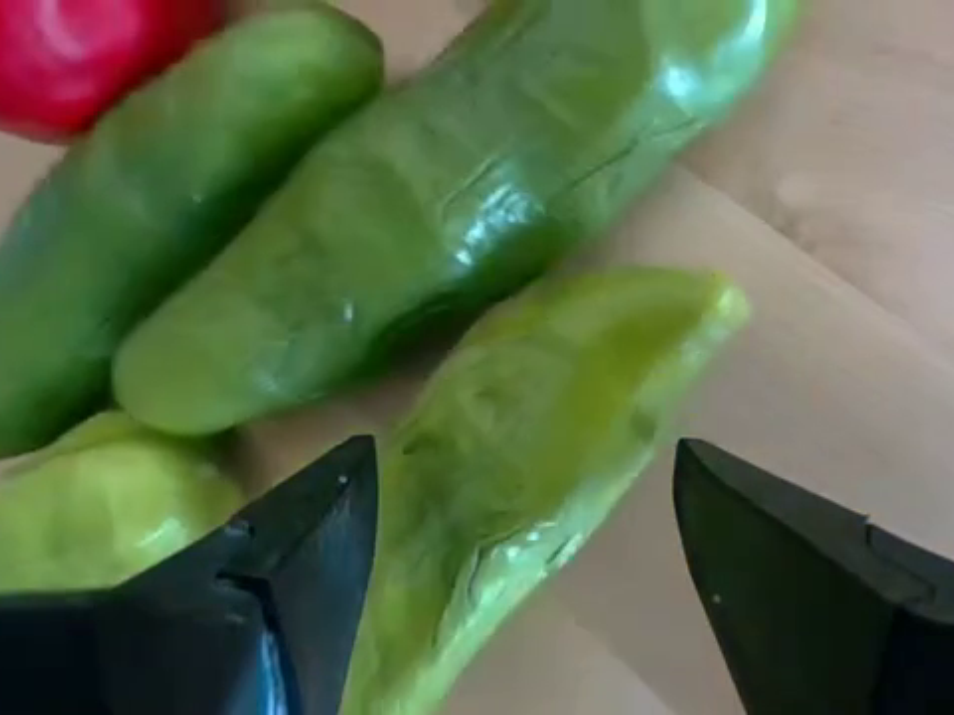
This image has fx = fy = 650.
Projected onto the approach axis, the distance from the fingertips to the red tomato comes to 5.6 centimeters.
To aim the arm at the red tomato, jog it 10.6 centimeters to the left and 6.7 centimeters up.
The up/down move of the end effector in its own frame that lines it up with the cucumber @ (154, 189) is 4.1 centimeters up.
